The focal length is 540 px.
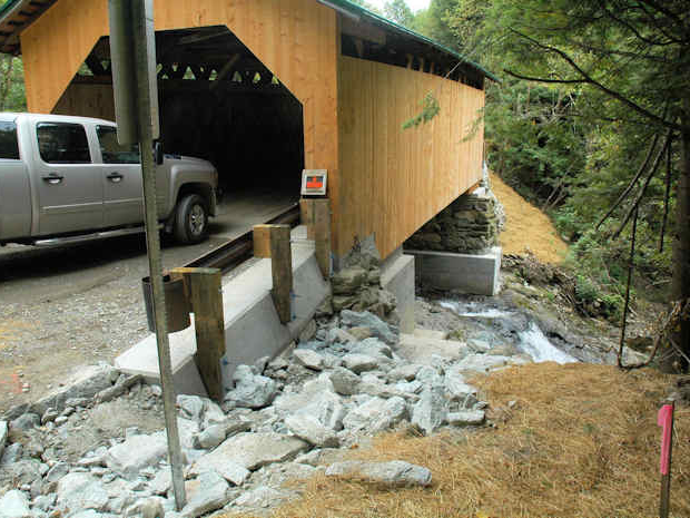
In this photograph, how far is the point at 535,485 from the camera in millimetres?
2909

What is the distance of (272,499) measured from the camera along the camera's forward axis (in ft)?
9.33

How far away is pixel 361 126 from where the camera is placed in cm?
744

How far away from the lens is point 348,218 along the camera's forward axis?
24.2ft

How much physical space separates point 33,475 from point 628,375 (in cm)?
452

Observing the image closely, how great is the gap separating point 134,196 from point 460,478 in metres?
6.02

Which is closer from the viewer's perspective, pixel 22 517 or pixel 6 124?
pixel 22 517

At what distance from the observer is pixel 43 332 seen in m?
4.95

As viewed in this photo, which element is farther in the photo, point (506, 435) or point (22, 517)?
point (506, 435)

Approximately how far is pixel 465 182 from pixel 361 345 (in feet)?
34.7

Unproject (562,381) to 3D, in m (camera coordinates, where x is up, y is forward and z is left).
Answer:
(-1.05, 4.60, -1.86)

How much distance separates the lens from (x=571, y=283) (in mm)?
18592

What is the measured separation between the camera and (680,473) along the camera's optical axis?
10.1ft

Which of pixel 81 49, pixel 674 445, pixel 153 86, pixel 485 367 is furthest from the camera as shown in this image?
pixel 81 49

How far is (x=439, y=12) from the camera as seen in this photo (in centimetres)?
3314

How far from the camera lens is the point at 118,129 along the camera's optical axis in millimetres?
2689

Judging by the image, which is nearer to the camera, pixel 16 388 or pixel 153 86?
pixel 153 86

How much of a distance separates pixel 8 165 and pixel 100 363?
315 centimetres

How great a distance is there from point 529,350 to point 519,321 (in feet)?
5.99

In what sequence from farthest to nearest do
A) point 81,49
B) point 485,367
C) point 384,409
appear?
point 81,49 > point 485,367 > point 384,409

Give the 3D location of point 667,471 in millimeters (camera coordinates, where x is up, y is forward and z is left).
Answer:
(-878, 2221, -1331)

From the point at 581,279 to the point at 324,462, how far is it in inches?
648

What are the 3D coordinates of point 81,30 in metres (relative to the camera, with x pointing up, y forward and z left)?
(3.51, 8.34, 4.04)
